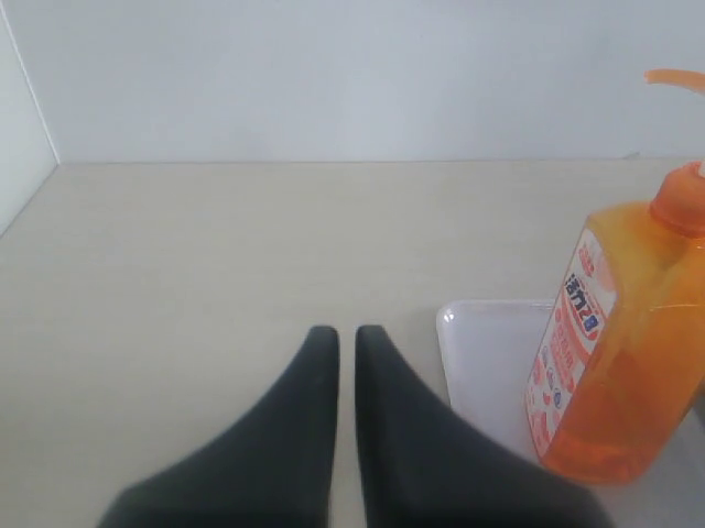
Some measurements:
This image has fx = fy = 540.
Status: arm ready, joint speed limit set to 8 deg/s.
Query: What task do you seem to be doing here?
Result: Perhaps moving a bottle onto or off a tray
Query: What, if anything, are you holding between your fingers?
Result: Nothing
Query: What distance is there between the tray near (490, 353) and the bottle near (624, 353)?
Result: About 18.6 cm.
Query: Answer this for the image: the tray near (490, 353) closer to the camera than the bottle near (624, 353)? True or false?
Result: false
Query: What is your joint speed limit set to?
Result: 8 deg/s
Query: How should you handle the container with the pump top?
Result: Grip its body, keep it upright
